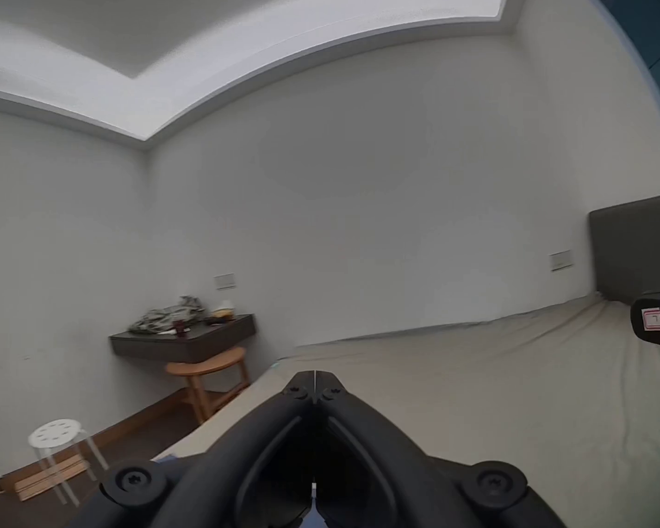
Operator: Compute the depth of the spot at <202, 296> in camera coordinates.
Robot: Approx. 1.84 meters
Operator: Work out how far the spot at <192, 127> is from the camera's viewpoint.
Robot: Approx. 1.81 meters
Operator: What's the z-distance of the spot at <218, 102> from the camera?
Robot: Approx. 1.66 meters
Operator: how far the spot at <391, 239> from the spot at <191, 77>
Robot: Approx. 2.01 meters
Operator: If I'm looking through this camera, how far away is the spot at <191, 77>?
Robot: Approx. 1.59 meters
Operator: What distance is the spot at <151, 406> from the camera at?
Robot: Approx. 1.57 meters
